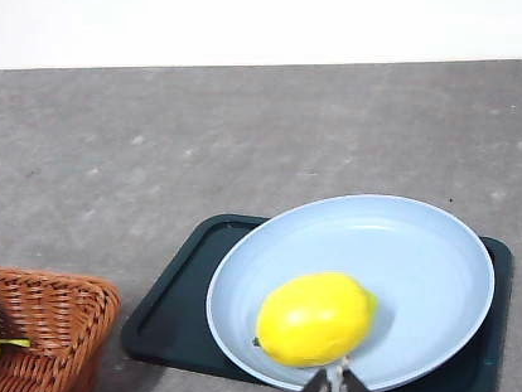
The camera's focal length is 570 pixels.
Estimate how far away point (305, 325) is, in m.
0.336
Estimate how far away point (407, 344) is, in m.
0.372
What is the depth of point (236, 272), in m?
0.423
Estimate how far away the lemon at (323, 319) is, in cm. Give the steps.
Physical span: about 7.1 cm
Edge pixels: (257, 319), (372, 319)
Apparent span = 372 - 257 = 115 px
Depth = focal length * physical span / apparent span = 570 * 7.1 / 115 = 35.2 cm
